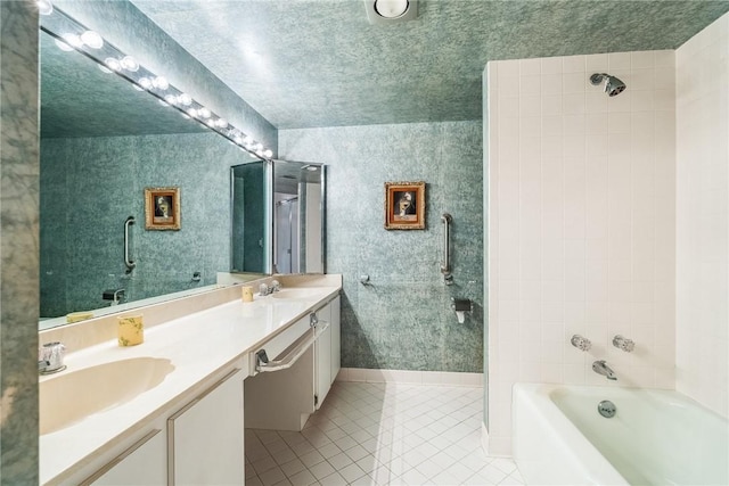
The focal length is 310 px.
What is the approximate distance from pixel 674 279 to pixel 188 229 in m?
2.68

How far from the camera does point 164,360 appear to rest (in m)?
1.08

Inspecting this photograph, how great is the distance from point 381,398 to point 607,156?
7.43 feet

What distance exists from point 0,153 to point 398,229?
2564 mm

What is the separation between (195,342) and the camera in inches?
49.8

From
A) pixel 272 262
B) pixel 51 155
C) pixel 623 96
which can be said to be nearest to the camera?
pixel 51 155

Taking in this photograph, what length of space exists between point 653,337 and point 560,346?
48 cm

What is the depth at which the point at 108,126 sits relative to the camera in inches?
51.9

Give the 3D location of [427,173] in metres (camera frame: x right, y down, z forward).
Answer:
(0.56, -0.61, 2.76)

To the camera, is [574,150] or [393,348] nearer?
[574,150]

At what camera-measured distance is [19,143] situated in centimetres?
32

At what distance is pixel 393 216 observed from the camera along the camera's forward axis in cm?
279

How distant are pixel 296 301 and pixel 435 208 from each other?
143 centimetres

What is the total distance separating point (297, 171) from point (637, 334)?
2.62 meters

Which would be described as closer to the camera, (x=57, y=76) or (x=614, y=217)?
(x=57, y=76)

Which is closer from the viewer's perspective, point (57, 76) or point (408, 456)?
point (57, 76)

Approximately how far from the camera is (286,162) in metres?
2.74

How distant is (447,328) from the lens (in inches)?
108

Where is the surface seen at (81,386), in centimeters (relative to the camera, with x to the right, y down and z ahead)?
(-87, 44, 96)

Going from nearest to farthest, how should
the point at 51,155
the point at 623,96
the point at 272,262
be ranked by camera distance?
1. the point at 51,155
2. the point at 623,96
3. the point at 272,262

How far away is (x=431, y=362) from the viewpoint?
276 cm

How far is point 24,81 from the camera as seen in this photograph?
1.08 ft

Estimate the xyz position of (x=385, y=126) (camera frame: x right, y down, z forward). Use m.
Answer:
(0.19, -1.04, 2.79)
